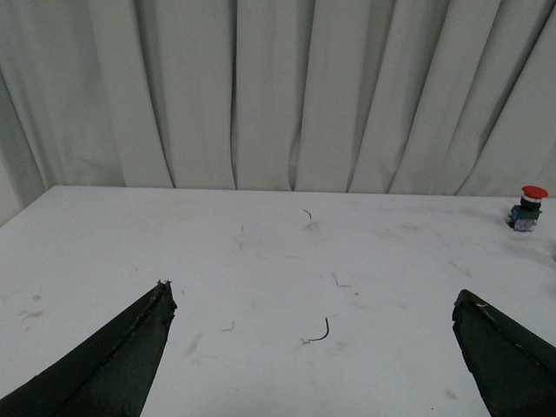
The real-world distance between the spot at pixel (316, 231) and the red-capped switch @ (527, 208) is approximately 37 cm.
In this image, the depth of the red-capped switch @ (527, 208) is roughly 59 cm.
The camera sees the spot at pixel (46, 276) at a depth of 47 cm.
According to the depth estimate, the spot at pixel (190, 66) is 55 cm from the camera.
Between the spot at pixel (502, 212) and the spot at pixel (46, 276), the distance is 78 cm.
